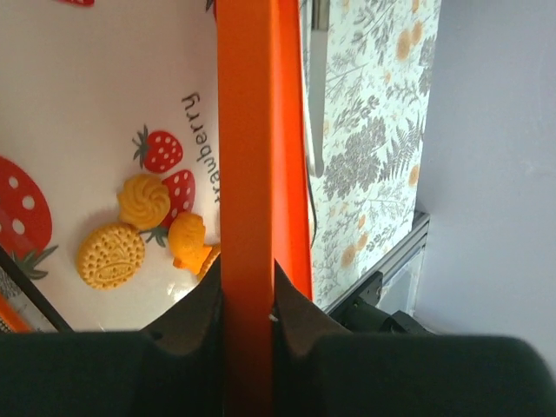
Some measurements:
Q1. Report the depth value at the spot at x=352, y=149.
A1. around 19.3 inches

Q2. The spot at x=237, y=340: more than 3 inches from the lens or not?
A2. yes

Q3. At what distance from the camera does the spot at x=381, y=183 appear?
A3. around 23.3 inches

Q4. The spot at x=382, y=202 is it farther from camera than the spot at x=237, y=201?
A4. yes

Q5. Distance of the spot at x=25, y=38 from the lens?
A5. around 7.5 inches

Q6. Work out how far the spot at x=248, y=95 is from the camera's viewpoint.
A6. around 3.5 inches

Q7. Distance of the spot at x=248, y=95 relative to the spot at x=352, y=149?
A7. around 16.4 inches

